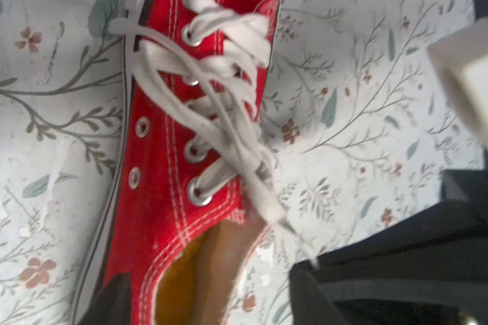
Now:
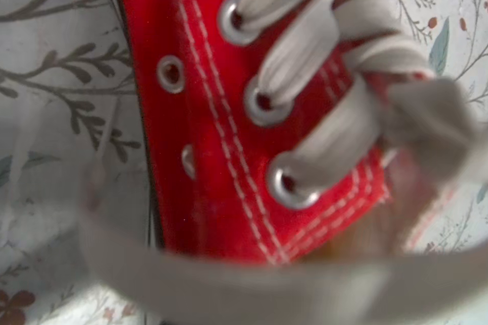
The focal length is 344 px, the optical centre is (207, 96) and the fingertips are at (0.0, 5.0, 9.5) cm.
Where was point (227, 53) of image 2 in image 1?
[180, 126]
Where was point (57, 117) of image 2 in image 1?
[77, 152]
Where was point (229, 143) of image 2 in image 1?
[171, 167]
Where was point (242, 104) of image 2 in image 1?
[183, 150]
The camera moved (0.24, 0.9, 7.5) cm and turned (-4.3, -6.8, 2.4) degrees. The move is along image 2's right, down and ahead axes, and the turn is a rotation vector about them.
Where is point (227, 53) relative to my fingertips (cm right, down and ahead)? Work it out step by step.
Same point in image 1: (180, 126)
Lens distortion: small, but non-square pixels can throw off triangulation
Depth ~ 8.0 cm
Right of the camera = (x - centre x) * depth / focal length = (227 - 207) * 8.0 / 344 = 0.5 cm
Down from the camera = (y - centre y) * depth / focal length = (53 - 96) * 8.0 / 344 = -1.0 cm
Offset = (right, down, depth) - fingertips = (0.5, -1.0, 8.0) - (0.0, 5.0, 9.5) = (0.5, -6.0, -1.5) cm
Between the fingers? no
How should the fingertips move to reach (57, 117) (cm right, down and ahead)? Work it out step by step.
Same point in image 1: (77, 152)
Lens distortion: small
With the camera's turn undone = (77, 152) rotated by (4.3, 6.8, -2.4) degrees = (125, 129)
Parallax in x = 125 - 57 = 68 px
Pixels from centre = 125 - 207 = -82 px
Depth = (focal length * move right - pixels from centre * move ahead) / parallax = (344 * 0.24 - (-82) * 7.5) / 68 = (82.56 - (-615)) / 68 = 697.56 / 68 = 10.3 cm
Right of the camera = (x - centre x) * depth / focal length = (57 - 207) * 10.3 / 344 = -4.5 cm
Down from the camera = (y - centre y) * depth / focal length = (117 - 96) * 10.3 / 344 = 0.6 cm
Offset = (right, down, depth) - fingertips = (-4.5, 0.6, 10.3) - (0.0, 5.0, 9.5) = (-4.5, -4.4, 0.8) cm
Between the fingers? no
